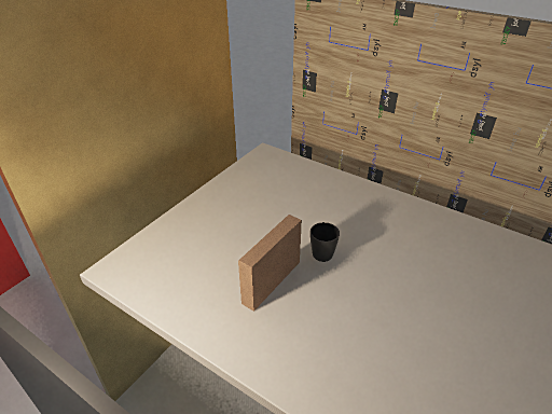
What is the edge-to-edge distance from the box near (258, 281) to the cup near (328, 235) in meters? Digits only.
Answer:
0.03
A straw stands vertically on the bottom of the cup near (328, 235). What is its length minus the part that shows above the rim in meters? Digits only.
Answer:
0.06
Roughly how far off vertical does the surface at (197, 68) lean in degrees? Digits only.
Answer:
0
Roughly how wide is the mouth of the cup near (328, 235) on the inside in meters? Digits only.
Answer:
0.06
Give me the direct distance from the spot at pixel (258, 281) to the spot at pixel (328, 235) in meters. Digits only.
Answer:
0.22
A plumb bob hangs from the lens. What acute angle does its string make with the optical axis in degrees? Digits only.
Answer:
51
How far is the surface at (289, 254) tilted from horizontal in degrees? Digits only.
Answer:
90
